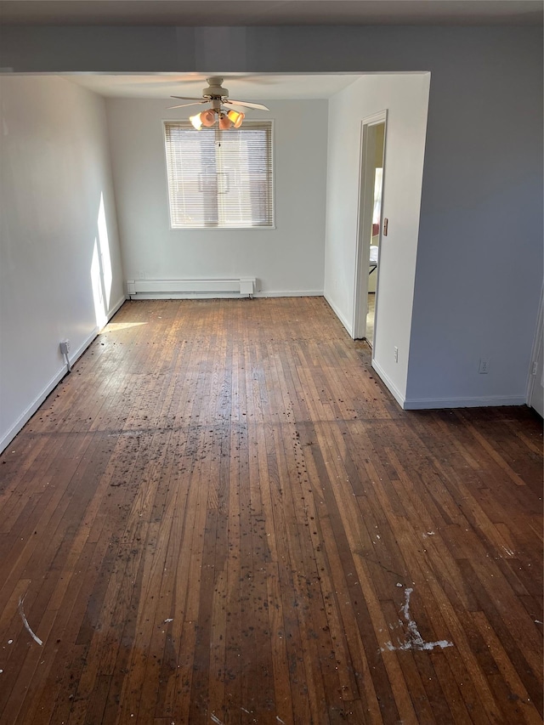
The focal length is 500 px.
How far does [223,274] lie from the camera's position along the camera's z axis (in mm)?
6941

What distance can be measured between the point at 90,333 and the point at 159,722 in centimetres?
415

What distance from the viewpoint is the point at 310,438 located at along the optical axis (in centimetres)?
338

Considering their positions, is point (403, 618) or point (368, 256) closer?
point (403, 618)

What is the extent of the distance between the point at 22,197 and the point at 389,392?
3.14 metres

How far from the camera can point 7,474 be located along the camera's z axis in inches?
118

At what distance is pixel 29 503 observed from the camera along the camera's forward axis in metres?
2.75

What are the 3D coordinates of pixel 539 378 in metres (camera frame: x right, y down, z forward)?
(1.94, 0.12, 3.62)

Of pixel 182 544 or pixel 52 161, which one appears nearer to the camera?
pixel 182 544

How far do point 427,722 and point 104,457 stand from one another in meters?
2.28

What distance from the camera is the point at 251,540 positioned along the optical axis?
2.47 metres

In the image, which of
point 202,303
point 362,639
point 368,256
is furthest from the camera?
point 202,303

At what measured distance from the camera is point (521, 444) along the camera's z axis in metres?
3.27

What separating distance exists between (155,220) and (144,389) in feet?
11.0

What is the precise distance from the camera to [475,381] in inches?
147

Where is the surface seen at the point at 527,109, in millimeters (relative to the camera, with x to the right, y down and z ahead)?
(1584, -1571, 3098)

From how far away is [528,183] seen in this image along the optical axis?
10.6 ft

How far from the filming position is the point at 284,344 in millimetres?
5168

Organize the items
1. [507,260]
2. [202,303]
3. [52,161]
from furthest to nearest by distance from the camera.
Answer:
[202,303] → [52,161] → [507,260]

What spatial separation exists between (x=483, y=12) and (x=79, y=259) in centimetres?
387

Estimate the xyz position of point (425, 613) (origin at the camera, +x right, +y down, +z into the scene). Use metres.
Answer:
(0.63, 1.03, 2.05)

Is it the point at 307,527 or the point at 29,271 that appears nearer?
the point at 307,527

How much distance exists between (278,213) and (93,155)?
7.85ft
